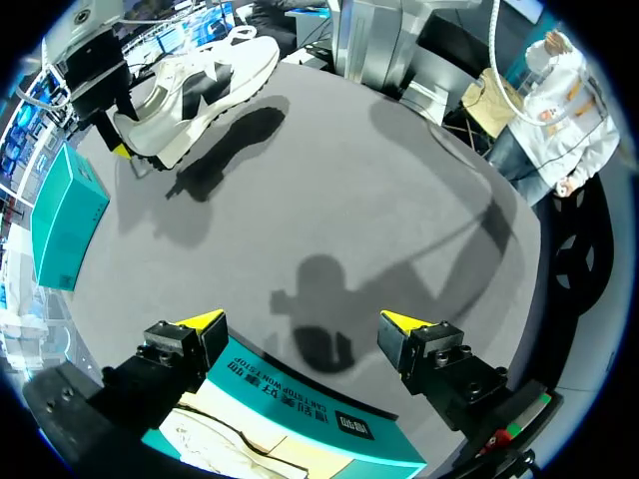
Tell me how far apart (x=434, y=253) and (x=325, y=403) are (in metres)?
0.30

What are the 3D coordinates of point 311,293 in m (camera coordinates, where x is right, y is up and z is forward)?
(-0.003, -0.081, 0.306)

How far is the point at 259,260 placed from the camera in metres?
0.32

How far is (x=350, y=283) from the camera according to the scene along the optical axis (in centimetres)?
31.1

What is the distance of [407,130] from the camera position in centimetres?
39.2

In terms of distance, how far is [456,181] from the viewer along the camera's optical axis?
0.36 metres

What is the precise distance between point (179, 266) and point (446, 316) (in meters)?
0.47

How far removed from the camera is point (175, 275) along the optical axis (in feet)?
1.00

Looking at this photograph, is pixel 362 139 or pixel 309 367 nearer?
pixel 309 367

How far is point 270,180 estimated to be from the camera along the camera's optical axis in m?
0.35

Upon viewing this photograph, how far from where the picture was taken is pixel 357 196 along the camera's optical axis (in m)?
0.35

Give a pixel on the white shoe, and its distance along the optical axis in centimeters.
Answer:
(201, 75), 19.3 centimeters

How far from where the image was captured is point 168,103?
180 mm

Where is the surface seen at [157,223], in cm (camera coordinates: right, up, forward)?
(-30.2, 3.1, 32.8)

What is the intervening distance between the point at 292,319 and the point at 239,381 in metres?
0.13

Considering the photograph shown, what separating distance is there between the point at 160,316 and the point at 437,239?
514mm

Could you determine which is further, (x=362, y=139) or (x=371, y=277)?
(x=362, y=139)

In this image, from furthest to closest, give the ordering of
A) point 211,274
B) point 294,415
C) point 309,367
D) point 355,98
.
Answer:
1. point 355,98
2. point 211,274
3. point 309,367
4. point 294,415
